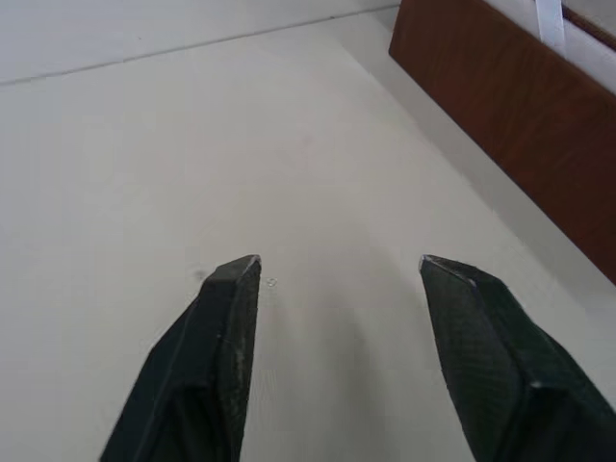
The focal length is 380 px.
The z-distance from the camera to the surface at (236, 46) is 21.7 cm.
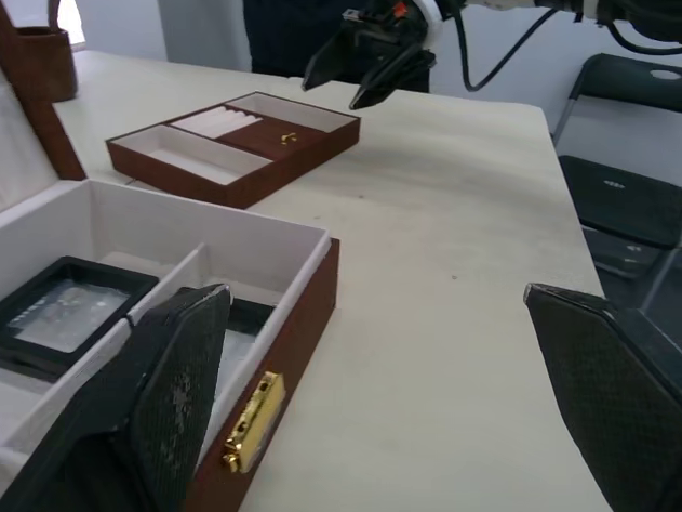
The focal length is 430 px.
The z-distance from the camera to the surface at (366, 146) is 48.0 cm.
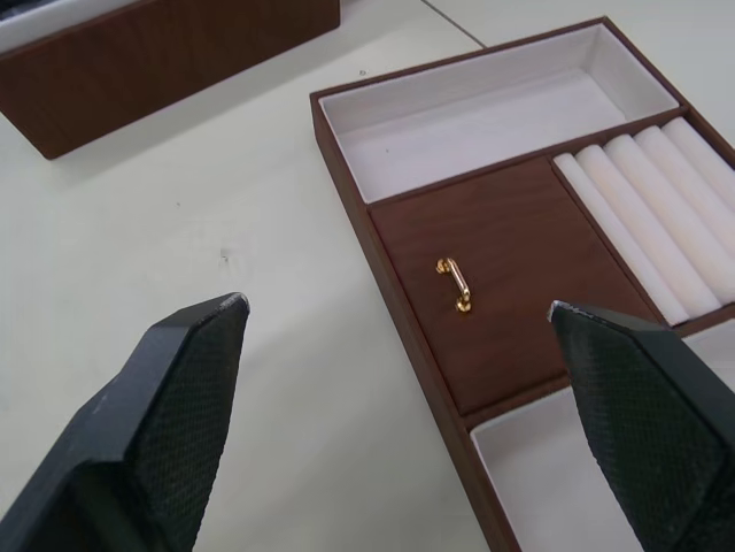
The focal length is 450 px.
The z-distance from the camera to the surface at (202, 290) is 18.7 cm.
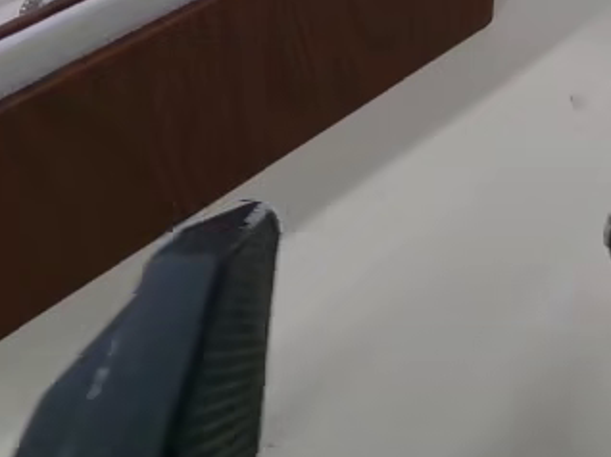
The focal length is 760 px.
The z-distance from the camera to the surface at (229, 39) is 15.6 cm.
